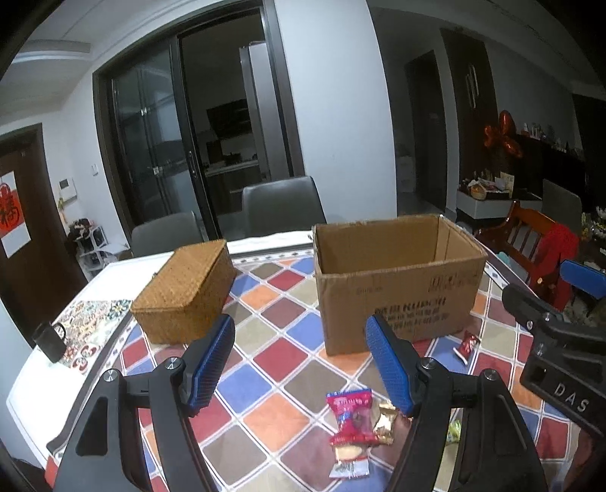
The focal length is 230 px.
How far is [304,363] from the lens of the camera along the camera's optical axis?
0.33 metres

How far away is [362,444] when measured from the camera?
0.20 m

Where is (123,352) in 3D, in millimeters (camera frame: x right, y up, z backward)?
(-386, -208, -368)

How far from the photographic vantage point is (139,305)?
14.01 inches

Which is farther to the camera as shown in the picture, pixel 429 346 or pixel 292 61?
pixel 292 61

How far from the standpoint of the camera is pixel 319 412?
0.825ft

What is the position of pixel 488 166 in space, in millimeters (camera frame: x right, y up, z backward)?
(2144, 1037, -1863)

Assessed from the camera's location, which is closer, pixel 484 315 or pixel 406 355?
pixel 406 355

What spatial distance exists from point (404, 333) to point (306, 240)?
0.45 metres

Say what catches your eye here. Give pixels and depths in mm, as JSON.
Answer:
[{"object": "table", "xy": [265, 356], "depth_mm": 348}]

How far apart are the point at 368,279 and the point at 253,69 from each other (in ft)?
5.51

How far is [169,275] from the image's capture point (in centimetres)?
44.5

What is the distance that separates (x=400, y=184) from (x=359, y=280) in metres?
3.61

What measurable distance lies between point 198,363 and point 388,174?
1552 millimetres

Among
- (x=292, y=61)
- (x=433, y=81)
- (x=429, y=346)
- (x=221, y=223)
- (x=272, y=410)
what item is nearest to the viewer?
(x=272, y=410)

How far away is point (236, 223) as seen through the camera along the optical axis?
10.398ft

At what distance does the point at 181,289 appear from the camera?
1.275 feet

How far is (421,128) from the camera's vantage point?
2.69 metres
